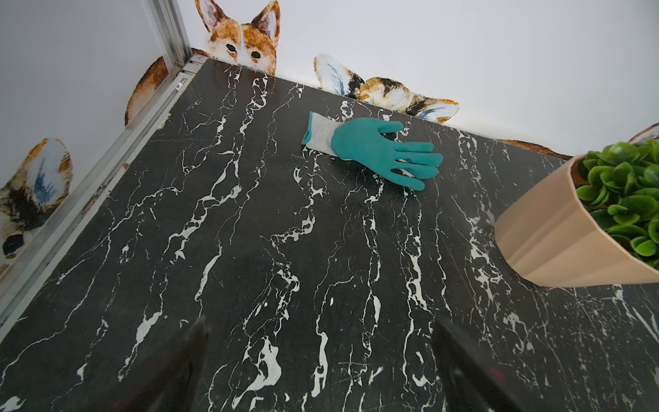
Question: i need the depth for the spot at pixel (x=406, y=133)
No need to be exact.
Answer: ~42 cm

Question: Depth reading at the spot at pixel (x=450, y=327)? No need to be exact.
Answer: ~9 cm

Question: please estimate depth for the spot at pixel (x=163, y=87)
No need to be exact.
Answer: ~43 cm

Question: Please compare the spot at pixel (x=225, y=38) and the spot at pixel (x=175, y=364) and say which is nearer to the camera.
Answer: The spot at pixel (x=175, y=364)

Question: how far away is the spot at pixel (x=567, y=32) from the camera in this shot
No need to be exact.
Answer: ~35 cm

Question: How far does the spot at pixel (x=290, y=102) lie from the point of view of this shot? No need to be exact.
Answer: ~41 cm

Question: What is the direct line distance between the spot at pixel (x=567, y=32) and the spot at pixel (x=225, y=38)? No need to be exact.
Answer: ~56 cm

